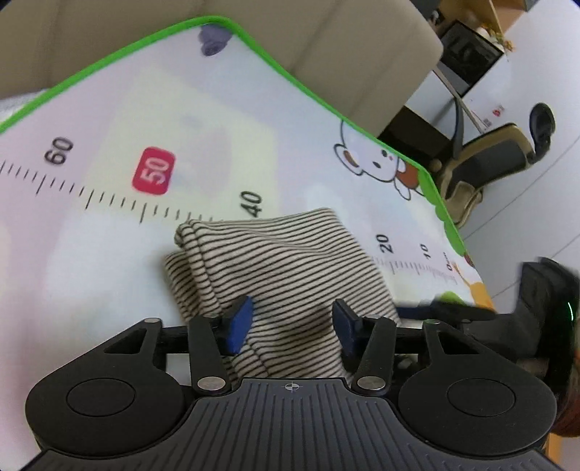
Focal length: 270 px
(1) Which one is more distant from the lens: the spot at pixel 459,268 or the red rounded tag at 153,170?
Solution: spot at pixel 459,268
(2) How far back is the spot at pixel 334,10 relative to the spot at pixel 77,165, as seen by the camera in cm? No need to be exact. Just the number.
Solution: 13
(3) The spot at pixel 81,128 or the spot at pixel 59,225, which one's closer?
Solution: spot at pixel 59,225
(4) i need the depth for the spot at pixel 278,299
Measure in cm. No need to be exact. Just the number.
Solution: 15
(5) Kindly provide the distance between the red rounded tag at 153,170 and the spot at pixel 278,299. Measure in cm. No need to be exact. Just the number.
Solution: 17
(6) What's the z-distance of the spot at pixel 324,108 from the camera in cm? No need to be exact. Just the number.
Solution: 44
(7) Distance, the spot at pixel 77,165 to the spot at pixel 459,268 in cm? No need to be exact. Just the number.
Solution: 64
